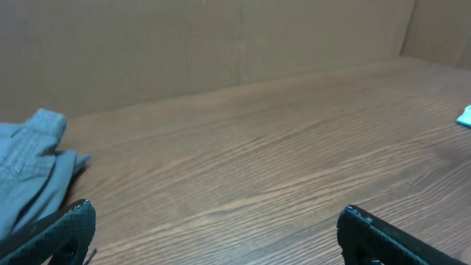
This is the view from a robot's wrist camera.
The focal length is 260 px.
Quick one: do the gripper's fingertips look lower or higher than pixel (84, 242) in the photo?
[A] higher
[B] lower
A
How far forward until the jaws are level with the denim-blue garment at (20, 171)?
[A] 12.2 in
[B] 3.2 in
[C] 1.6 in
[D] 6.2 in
D
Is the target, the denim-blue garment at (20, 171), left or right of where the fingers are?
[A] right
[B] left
B
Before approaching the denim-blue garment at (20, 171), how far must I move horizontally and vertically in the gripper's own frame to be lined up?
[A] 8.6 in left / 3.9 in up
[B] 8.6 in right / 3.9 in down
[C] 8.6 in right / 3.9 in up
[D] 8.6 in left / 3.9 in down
D
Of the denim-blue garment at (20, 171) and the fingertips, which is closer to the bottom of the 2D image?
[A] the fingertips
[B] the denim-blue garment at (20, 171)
A
